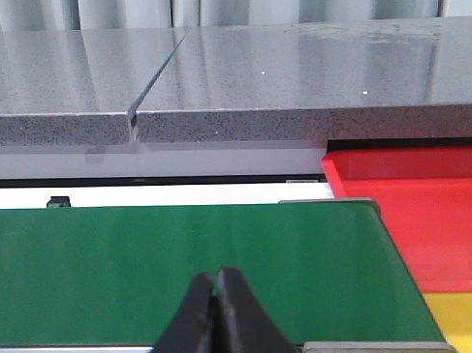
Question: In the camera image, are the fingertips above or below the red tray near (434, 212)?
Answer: below

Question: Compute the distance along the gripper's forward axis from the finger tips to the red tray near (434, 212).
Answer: around 0.351 meters

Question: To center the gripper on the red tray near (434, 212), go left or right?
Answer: right

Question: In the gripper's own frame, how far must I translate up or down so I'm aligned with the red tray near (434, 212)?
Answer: down 0.133 meters

